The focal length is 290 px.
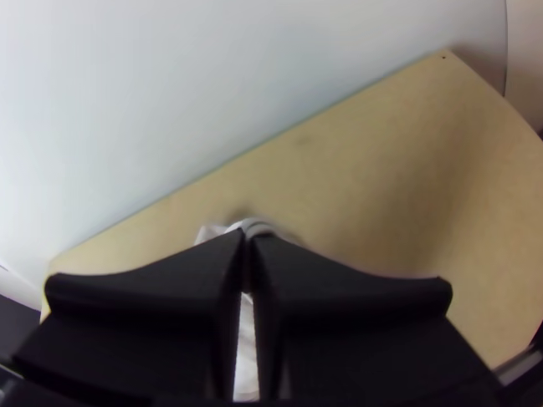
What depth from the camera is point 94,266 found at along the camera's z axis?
1.957ft

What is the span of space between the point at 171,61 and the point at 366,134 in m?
0.315

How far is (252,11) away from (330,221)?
1.025 ft

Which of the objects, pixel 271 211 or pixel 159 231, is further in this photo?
pixel 159 231

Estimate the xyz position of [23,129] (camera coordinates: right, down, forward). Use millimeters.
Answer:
(-466, -120, 380)

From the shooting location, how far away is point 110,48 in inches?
12.93

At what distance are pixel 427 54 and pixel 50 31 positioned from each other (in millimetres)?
657

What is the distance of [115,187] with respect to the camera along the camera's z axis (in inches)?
21.95

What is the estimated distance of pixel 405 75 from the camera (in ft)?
1.344

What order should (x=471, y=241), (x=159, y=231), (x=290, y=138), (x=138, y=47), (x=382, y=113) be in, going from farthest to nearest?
1. (x=159, y=231)
2. (x=290, y=138)
3. (x=382, y=113)
4. (x=138, y=47)
5. (x=471, y=241)

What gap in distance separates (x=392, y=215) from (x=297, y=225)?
0.130 m

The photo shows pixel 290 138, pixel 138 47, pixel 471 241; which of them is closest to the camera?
pixel 471 241

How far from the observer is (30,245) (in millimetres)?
672

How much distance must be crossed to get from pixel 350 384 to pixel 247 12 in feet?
1.400

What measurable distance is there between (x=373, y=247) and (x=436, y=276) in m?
0.086

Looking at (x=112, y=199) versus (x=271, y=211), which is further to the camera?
(x=112, y=199)

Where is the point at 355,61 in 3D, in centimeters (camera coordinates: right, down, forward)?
(14.9, -23.9, 43.6)

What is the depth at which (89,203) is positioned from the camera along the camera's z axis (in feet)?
1.898

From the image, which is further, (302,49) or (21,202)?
(21,202)

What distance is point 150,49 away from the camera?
1.150 ft

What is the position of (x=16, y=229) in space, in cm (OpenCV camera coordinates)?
(-74.5, 11.4, 60.1)

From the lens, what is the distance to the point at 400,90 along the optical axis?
0.403m

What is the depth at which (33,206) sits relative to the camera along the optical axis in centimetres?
54.4
